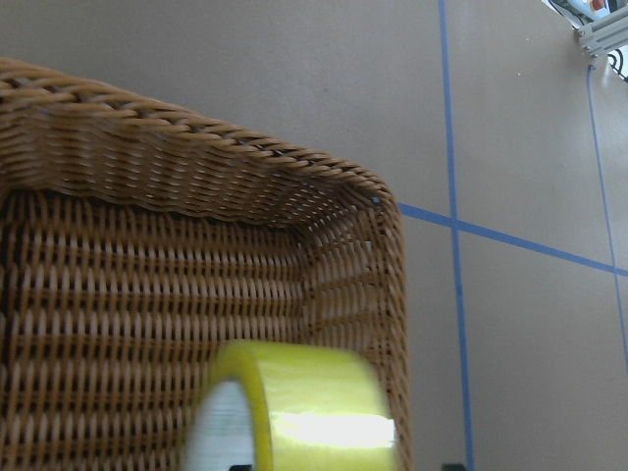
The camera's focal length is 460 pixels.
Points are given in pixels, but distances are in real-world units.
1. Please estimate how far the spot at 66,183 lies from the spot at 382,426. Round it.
approximately 19 cm
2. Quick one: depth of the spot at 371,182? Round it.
approximately 28 cm
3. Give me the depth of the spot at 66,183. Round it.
approximately 22 cm
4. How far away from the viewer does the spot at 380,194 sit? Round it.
approximately 29 cm
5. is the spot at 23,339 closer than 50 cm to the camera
yes
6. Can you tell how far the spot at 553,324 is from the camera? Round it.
approximately 54 cm
